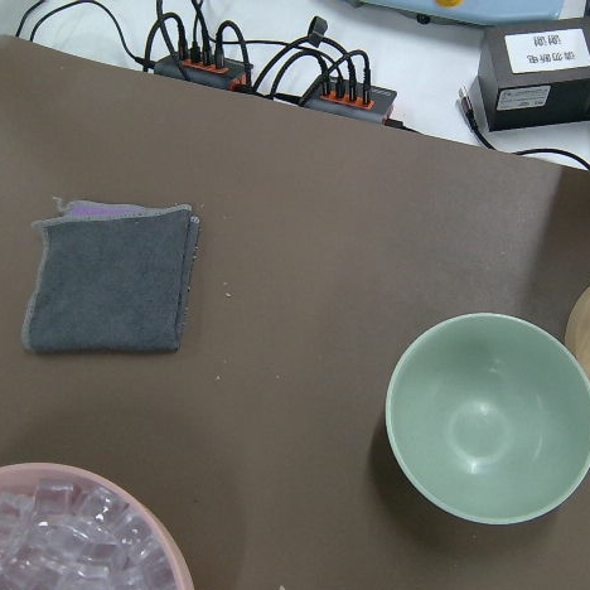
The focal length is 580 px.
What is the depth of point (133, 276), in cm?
46.9
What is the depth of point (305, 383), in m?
0.441
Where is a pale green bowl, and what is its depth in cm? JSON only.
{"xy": [492, 406], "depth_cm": 41.7}
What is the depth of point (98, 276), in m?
0.471
